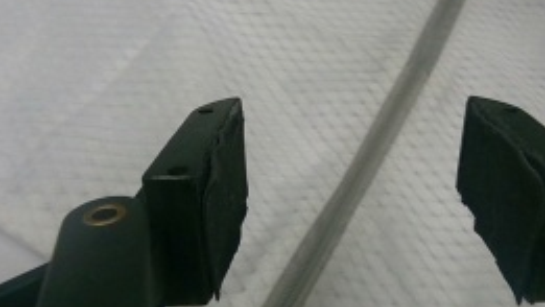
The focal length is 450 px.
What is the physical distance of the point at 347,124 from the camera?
197mm

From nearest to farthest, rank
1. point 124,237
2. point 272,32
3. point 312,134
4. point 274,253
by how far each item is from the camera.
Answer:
point 124,237
point 274,253
point 312,134
point 272,32

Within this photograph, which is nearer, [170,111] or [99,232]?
[99,232]

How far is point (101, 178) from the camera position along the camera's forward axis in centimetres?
17.9

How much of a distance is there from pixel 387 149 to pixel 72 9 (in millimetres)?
159

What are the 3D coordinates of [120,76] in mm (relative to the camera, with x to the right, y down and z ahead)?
(-65, -33, 204)

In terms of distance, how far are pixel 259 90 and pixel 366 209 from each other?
7.1 cm

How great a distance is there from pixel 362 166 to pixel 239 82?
66 mm

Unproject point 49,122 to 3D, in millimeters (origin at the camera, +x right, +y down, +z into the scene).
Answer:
(-88, -12, 191)

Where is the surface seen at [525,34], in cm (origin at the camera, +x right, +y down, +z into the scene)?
(13.8, -6.5, 23.3)

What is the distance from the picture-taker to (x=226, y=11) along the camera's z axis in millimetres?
227

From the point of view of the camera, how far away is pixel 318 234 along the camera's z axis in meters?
0.171

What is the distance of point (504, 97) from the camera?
21.1 centimetres

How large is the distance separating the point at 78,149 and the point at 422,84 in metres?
0.152

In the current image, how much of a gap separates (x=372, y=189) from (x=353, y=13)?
0.100m

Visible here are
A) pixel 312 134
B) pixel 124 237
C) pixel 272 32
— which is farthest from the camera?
pixel 272 32

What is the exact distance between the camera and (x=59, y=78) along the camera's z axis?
0.662 feet

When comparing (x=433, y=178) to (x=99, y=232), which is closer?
(x=99, y=232)

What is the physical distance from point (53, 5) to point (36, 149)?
3.07 inches

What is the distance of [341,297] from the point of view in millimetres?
160

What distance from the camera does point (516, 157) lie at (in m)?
0.080

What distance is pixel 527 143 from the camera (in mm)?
80
